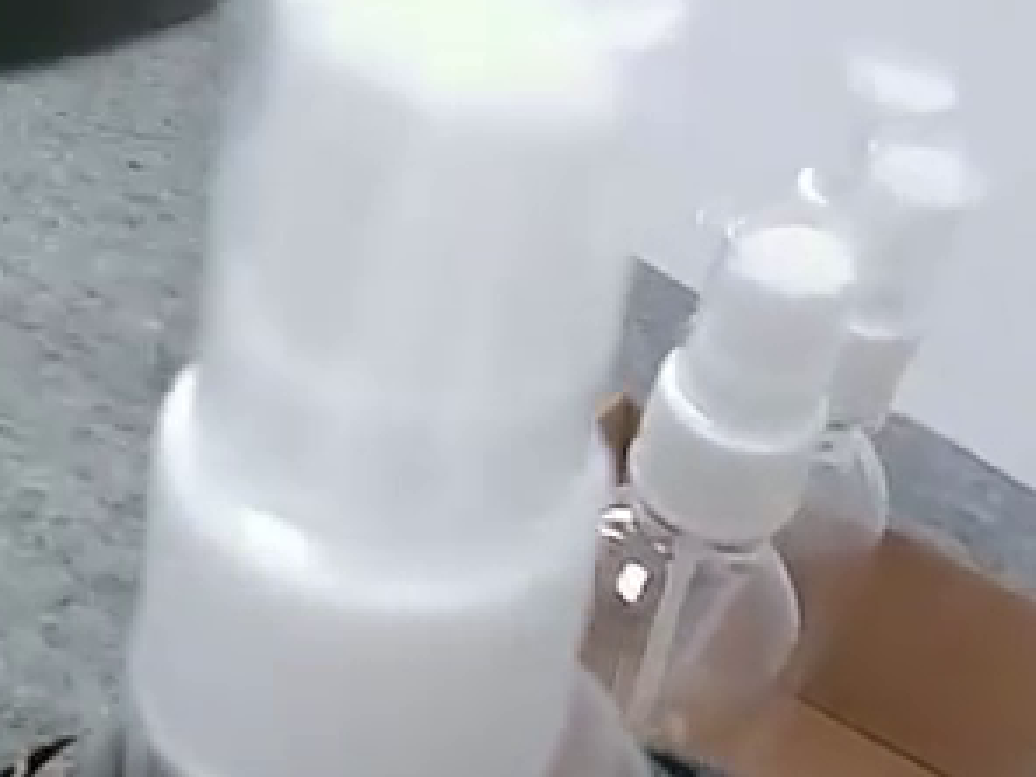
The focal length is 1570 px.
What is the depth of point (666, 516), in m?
0.21
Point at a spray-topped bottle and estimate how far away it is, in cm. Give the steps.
Pixel: (691, 638)
Edges: (627, 465), (800, 492)
Span in pixels = √((800 - 627)² + (492 - 465)²) = 175 px
True span ≈ 2.3 cm
Distance = focal length · true span / span in pixels = 1570 · 2.3 / 175 = 20.6 cm
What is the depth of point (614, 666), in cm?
22.9
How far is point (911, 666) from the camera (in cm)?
33.9
